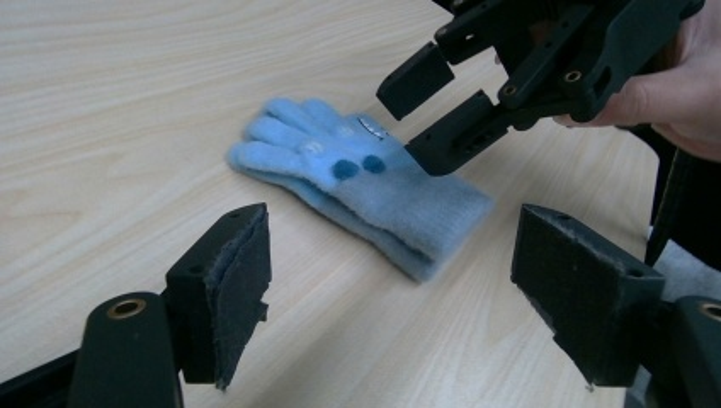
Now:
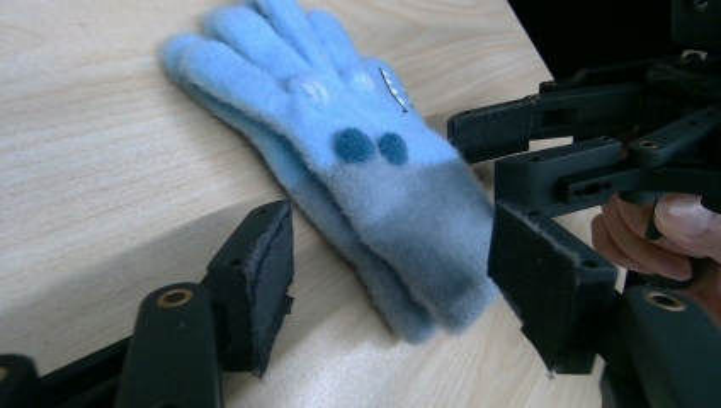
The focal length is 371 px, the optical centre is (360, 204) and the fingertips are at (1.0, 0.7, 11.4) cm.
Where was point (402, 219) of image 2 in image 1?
[391, 202]
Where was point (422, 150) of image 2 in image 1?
[397, 158]
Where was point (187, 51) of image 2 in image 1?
[240, 152]
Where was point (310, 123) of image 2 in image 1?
[316, 165]
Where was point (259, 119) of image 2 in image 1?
[287, 174]
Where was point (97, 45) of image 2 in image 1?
[196, 165]
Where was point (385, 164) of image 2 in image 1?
[368, 174]
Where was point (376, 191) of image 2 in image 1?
[367, 190]
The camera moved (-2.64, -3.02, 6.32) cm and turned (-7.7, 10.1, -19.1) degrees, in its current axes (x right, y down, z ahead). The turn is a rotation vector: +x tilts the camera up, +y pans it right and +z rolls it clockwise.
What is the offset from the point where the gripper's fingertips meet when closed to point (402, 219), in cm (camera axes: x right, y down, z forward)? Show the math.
Same point in image 1: (391, 202)
Lens distortion: small
Corrected for the turn = (391, 202) rotated by (7.7, -10.1, 19.1) degrees = (334, 152)
Disparity in x = 334 - 402 = -68 px
Pixels from centre = 334 - 360 = -26 px
Depth = (focal length × move right - pixels from centre × move ahead) / disparity = (371 × (-2.64) - (-26) × 6.32) / (-68) = (-979.44 - (-164.32)) / (-68) = -815.12 / (-68) = 12.0 cm
Right of the camera = (x - centre x) × depth / focal length = (402 - 360) × 12.0 / 371 = 1.4 cm
Down from the camera = (y - centre y) × depth / focal length = (219 - 204) × 12.0 / 371 = 0.5 cm
From the fingertips = (right, down, depth) - fingertips = (1.4, 0.5, 12.0) - (1.0, 0.7, 11.4) = (0.4, -0.2, 0.6) cm
Would the fingertips close on that exact spot? maybe
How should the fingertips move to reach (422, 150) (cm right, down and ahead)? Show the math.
Same point in image 1: (397, 158)
Lens distortion: small
Corrected for the turn = (397, 158) rotated by (7.7, -10.1, 19.1) degrees = (354, 112)
Disparity in x = 354 - 422 = -68 px
Pixels from centre = 354 - 360 = -6 px
Depth = (focal length × move right - pixels from centre × move ahead) / disparity = (371 × (-2.64) - (-6) × 6.32) / (-68) = (-979.44 - (-37.92)) / (-68) = -941.52 / (-68) = 13.8 cm
Right of the camera = (x - centre x) × depth / focal length = (422 - 360) × 13.8 / 371 = 2.3 cm
Down from the camera = (y - centre y) × depth / focal length = (150 - 204) × 13.8 / 371 = -2.0 cm
From the fingertips = (right, down, depth) - fingertips = (2.3, -2.0, 13.8) - (1.0, 0.7, 11.4) = (1.3, -2.7, 2.4) cm
Would the fingertips close on that exact spot? no
